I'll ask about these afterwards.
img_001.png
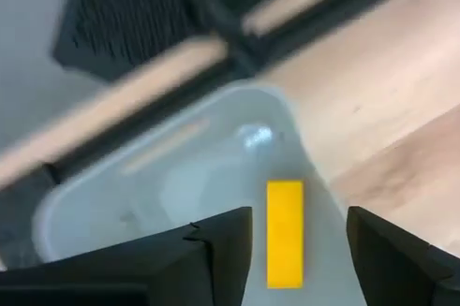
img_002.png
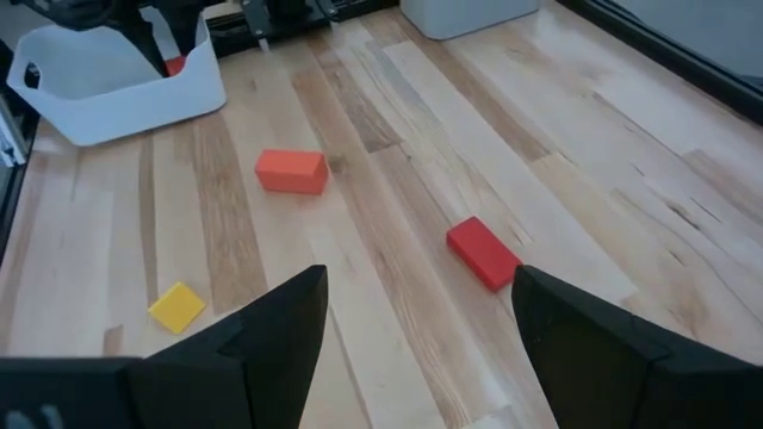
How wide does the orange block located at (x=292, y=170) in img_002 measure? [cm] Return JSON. {"result_cm": 4.0}
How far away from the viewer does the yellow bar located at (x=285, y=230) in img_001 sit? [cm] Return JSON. {"result_cm": 20.7}
